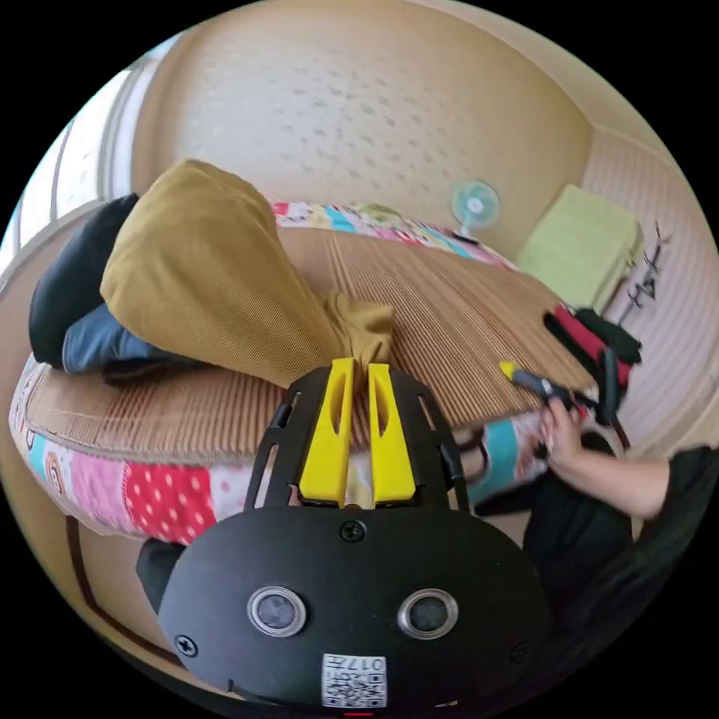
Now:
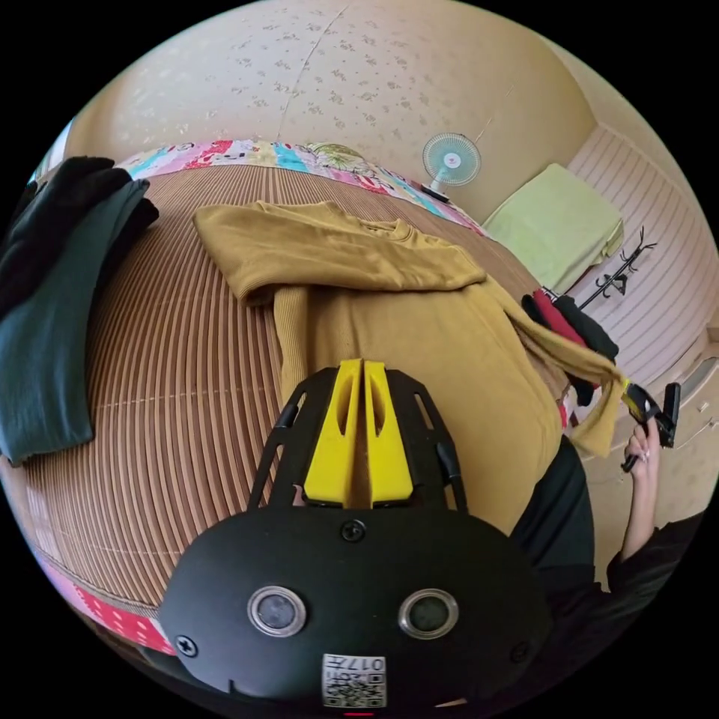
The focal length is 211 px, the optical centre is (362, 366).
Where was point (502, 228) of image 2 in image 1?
[534, 261]
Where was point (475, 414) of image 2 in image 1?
[482, 384]
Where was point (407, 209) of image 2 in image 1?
[439, 256]
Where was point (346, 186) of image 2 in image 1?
[388, 242]
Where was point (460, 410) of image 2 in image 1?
[469, 380]
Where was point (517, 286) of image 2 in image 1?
[540, 307]
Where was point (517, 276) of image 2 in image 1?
[542, 299]
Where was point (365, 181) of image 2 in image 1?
[403, 236]
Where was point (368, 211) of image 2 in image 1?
[407, 262]
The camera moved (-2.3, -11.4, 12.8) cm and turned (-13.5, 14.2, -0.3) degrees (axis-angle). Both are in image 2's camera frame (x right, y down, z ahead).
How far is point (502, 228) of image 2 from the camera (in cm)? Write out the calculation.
Same point in image 1: (534, 261)
Lens distortion: too large to triangulate
Depth by eye ≈ 174.8 cm
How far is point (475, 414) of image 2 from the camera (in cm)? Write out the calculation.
Same point in image 1: (482, 384)
Lens distortion: too large to triangulate
Depth by eye ≈ 24.6 cm
